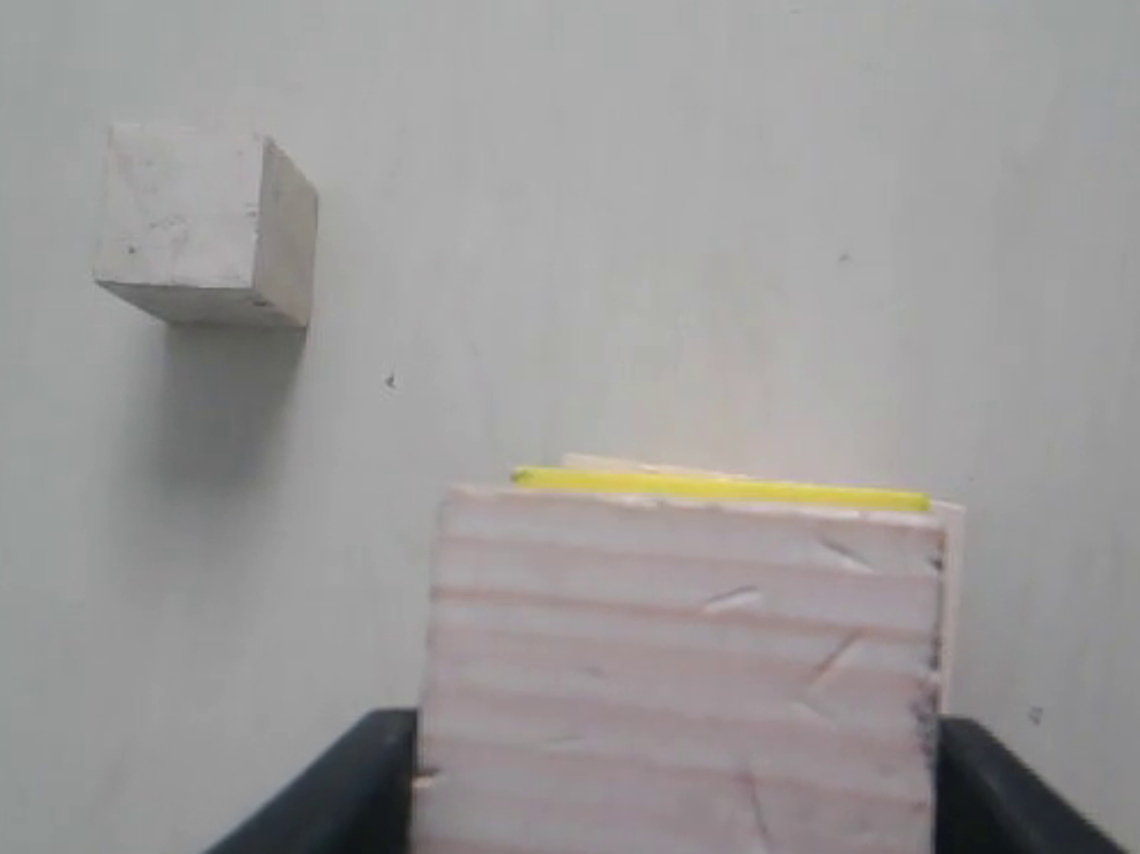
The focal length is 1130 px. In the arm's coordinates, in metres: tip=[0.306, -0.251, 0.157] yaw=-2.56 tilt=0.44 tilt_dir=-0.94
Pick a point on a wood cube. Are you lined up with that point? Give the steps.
Wood cube: pixel (678, 788)
Going straight down, the gripper lands at: (686, 798)
Error right in the image ≈ -0.001 m
Error up in the image ≈ 0.003 m
Image right, in the arm's axes = (cos(yaw), sin(yaw)) = (cos(-2.56), sin(-2.56)) = (-0.836, -0.549)
Image up, in the arm's axes = (-sin(yaw), cos(yaw)) = (0.549, -0.836)
Move = error right × image right + error up × image up = -0.001 × (-0.836, -0.549) + 0.003 × (0.549, -0.836) = (0.002, -0.002) m
Goal = tip + move = (0.306, -0.251) + (0.002, -0.002) = (0.308, -0.253) m
Length of the move = √(0.002² + (-0.002)²) = 0.003 m
Lined up (within 0.02 m)? 0.003 < 0.02, so yes
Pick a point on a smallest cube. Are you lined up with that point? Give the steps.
Smallest cube: pixel (206, 242)
Going straight down, the gripper lands at: (686, 798)
Error right in the image ≈ -0.115 m
Error up in the image ≈ 0.103 m
Image right, in the arm's axes = (cos(yaw), sin(yaw)) = (cos(-2.56), sin(-2.56)) = (-0.836, -0.549)
Image up, in the arm's axes = (-sin(yaw), cos(yaw)) = (0.549, -0.836)
Move = error right × image right + error up × image up = -0.115 × (-0.836, -0.549) + 0.103 × (0.549, -0.836) = (0.153, -0.023) m
Goal = tip + move = (0.306, -0.251) + (0.153, -0.023) = (0.459, -0.274) m
Length of the move = √(0.153² + (-0.023)²) = 0.155 m
Lined up (within 0.02 m)? 0.155 ≥ 0.02, so no
